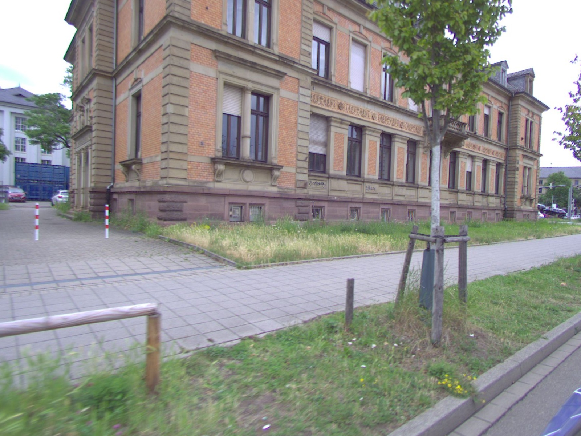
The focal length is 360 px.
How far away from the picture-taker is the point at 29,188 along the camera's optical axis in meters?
52.6

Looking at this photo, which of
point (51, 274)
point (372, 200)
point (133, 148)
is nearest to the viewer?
point (51, 274)

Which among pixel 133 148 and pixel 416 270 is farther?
pixel 133 148

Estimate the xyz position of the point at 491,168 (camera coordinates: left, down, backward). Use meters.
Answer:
(-16.18, -3.82, -28.62)

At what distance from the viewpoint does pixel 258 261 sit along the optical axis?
7466 millimetres

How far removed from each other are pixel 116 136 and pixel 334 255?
12.5 meters

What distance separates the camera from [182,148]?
38.6 feet

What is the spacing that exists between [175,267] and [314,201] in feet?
33.6

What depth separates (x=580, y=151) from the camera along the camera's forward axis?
897 centimetres

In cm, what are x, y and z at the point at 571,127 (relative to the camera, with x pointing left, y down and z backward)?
(-714, -220, -901)

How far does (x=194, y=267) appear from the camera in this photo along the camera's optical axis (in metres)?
7.05

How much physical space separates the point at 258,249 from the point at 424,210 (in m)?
17.1

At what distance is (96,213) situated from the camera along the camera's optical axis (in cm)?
1628

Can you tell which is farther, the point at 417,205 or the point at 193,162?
the point at 417,205

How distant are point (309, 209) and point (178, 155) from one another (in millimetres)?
5951

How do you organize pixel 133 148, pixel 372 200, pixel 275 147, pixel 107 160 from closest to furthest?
pixel 275 147, pixel 133 148, pixel 107 160, pixel 372 200

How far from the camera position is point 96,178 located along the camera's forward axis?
54.0ft

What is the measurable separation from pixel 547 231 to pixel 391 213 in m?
9.40

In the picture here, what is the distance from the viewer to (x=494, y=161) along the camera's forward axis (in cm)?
2890

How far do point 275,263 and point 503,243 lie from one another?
1123 centimetres

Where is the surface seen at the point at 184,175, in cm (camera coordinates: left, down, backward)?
(347, -135, -1186)

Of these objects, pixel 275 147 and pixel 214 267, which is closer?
pixel 214 267

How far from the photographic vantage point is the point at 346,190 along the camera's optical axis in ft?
59.3
